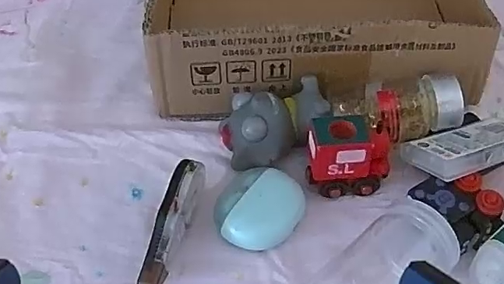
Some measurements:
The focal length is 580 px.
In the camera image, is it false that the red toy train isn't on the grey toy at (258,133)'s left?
no
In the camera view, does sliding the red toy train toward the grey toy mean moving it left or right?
left
